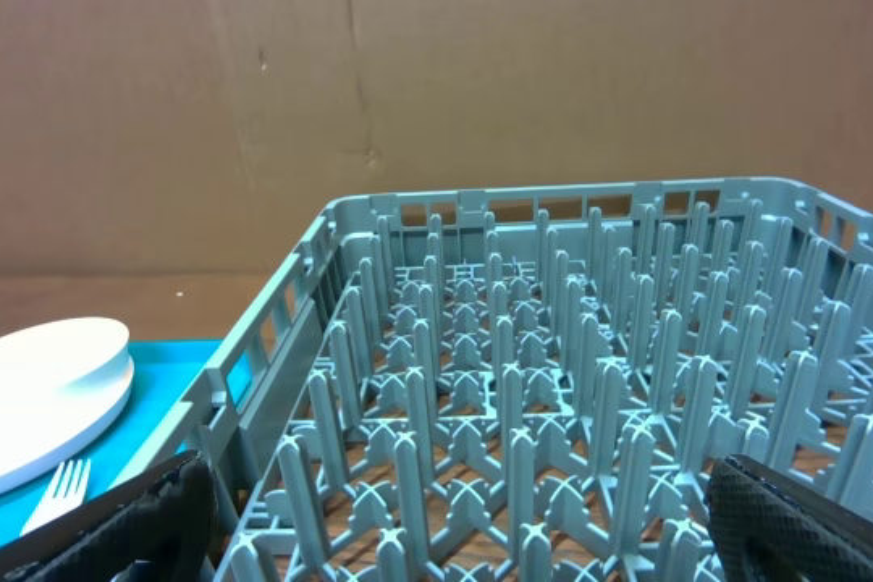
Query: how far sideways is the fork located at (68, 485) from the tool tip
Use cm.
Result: 24.9 cm to the left
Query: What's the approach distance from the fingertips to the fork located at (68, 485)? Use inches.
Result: approximately 6.8 in
